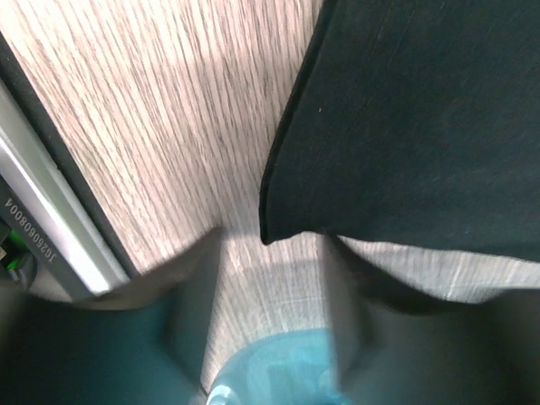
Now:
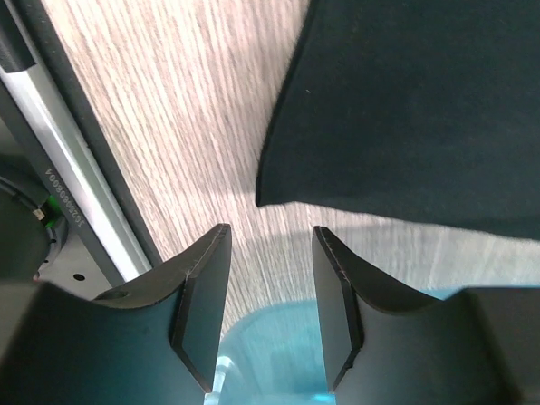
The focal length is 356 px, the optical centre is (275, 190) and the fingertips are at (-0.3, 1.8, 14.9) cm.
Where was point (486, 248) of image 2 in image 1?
[509, 272]
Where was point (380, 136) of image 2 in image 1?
[401, 158]
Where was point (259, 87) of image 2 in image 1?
[260, 103]
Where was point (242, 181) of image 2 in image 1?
[239, 208]
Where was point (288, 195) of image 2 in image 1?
[294, 223]
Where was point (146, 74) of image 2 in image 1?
[121, 89]
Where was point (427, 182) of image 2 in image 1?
[451, 207]
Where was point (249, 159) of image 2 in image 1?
[248, 185]
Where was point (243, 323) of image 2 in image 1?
[241, 354]
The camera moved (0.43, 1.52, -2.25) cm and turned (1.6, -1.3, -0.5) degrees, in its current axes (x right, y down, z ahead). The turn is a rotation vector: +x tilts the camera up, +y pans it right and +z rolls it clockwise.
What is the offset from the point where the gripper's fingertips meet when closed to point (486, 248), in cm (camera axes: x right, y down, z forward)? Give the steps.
Match in image 1: (509, 272)
Lens distortion: small
Without the rotation = (509, 272) rotated by (-1.6, 1.3, 0.5) degrees = (522, 286)
Disparity in y = 286 - 248 = 38 px
Pixels from centre = 286 - 190 = 96 px
Depth = (focal length · move down - pixels from centre · move ahead) / disparity = (356 · 1.52 - 96 · (-2.25)) / 38 = (541.12 - (-216)) / 38 = 757.12 / 38 = 19.9 cm
Right of the camera = (x - centre x) · depth / focal length = (486 - 275) · 19.9 / 356 = 11.8 cm
Down from the camera = (y - centre y) · depth / focal length = (248 - 190) · 19.9 / 356 = 3.2 cm
Offset = (right, down, depth) - fingertips = (11.8, 3.2, 19.9) - (-0.3, 1.8, 14.9) = (12.1, 1.4, 5.0) cm
Is that point where the fingertips would close? no
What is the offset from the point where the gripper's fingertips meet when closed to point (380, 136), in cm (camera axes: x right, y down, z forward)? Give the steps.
Match in image 1: (401, 158)
Lens distortion: small
Without the rotation = (401, 158) rotated by (-1.6, 1.3, 0.5) degrees = (410, 169)
Disparity in y = 169 - 136 = 33 px
Pixels from centre = 169 - 190 = -21 px
Depth = (focal length · move down - pixels from centre · move ahead) / disparity = (356 · 1.52 - (-21) · (-2.25)) / 33 = (541.12 - 47.25) / 33 = 493.87 / 33 = 15.0 cm
Right of the camera = (x - centre x) · depth / focal length = (380 - 275) · 15.0 / 356 = 4.4 cm
Down from the camera = (y - centre y) · depth / focal length = (136 - 190) · 15.0 / 356 = -2.3 cm
Offset = (right, down, depth) - fingertips = (4.4, -2.3, 15.0) - (-0.3, 1.8, 14.9) = (4.7, -4.1, 0.1) cm
Is that point where the fingertips would close? no
